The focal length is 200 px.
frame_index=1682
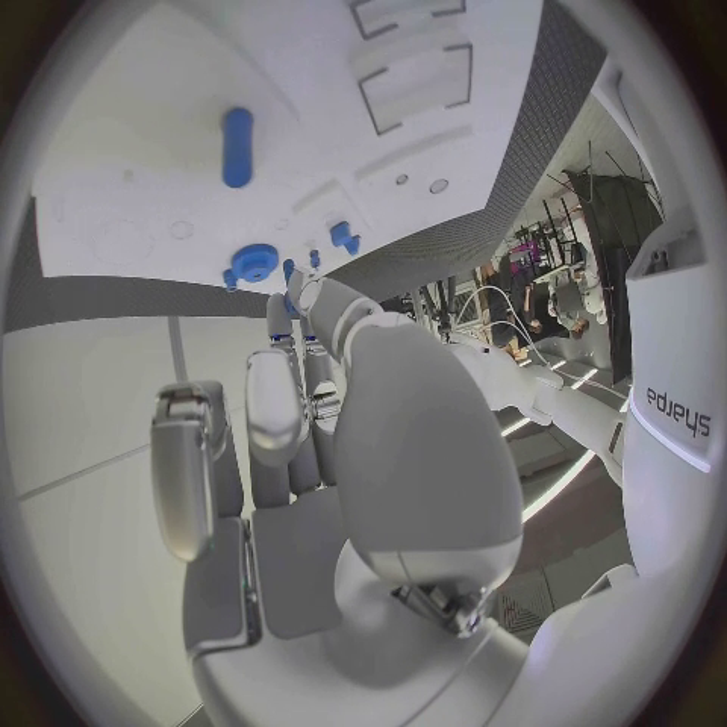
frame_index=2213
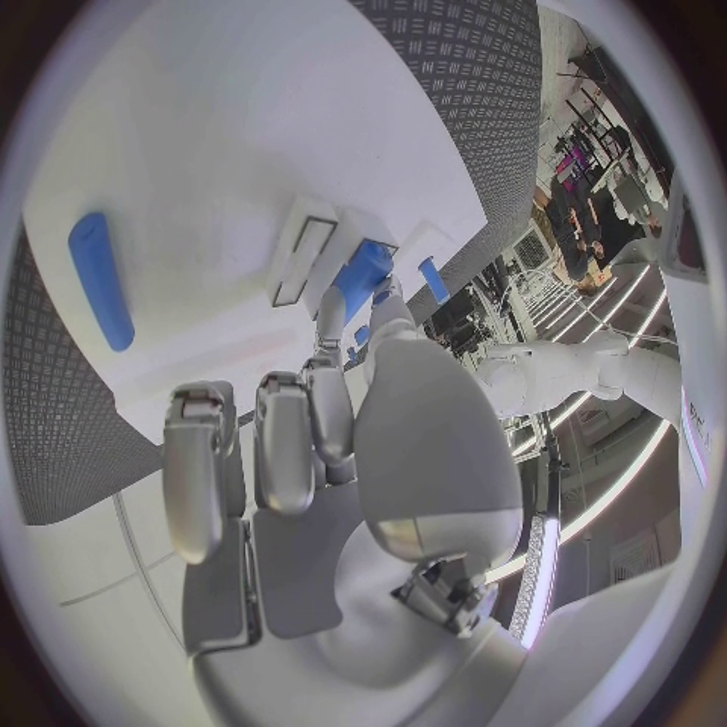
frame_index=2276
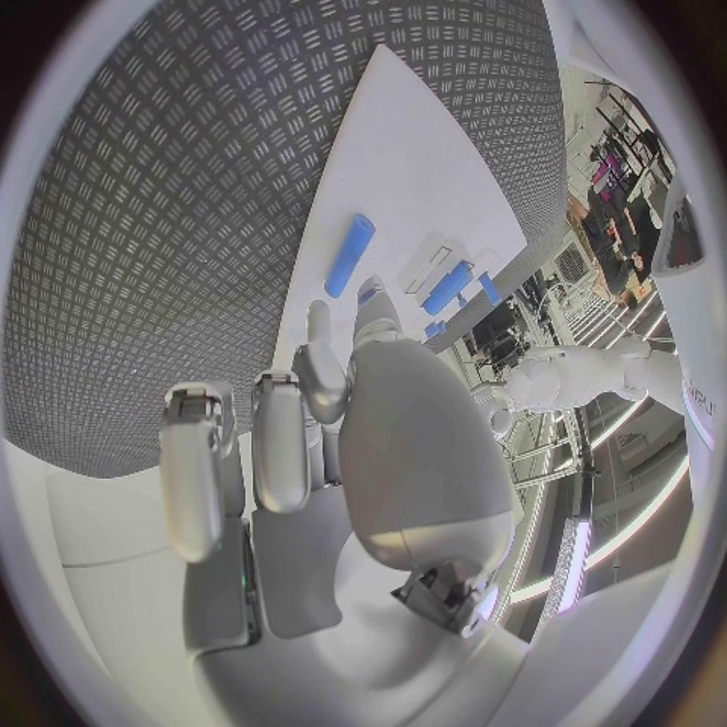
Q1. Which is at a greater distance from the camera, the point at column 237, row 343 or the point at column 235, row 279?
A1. point at column 237, row 343

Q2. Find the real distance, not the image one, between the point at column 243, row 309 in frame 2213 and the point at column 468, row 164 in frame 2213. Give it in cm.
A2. 18.9

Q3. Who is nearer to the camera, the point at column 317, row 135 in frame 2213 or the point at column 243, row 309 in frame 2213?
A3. point at column 317, row 135 in frame 2213

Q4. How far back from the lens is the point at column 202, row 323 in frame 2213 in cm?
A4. 10.4

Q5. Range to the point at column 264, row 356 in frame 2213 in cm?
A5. 19.0

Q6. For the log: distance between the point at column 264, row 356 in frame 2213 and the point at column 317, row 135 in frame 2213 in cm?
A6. 16.4

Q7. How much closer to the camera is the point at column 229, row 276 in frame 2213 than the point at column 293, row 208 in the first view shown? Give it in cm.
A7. 8.0

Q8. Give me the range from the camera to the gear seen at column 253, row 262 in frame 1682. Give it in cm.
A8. 21.5

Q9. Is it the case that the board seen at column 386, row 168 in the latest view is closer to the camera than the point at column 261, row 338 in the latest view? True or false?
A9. true

